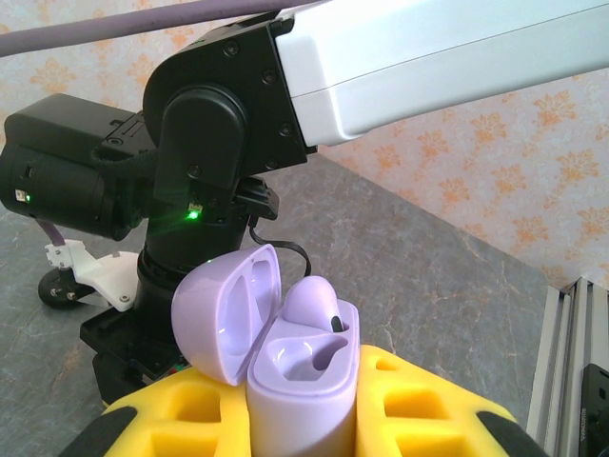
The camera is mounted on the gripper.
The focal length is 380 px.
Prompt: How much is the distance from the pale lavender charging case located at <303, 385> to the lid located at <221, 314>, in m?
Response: Best guess: 0.018m.

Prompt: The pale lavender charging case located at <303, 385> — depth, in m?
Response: 0.063m, roughly.

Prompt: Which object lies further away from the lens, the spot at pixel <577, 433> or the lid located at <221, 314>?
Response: My answer is the spot at pixel <577, 433>.

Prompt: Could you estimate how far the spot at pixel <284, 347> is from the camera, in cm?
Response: I'd estimate 7.4cm.

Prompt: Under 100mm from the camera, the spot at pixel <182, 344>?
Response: Yes

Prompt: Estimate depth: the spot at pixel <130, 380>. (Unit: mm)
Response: Approximately 233mm.

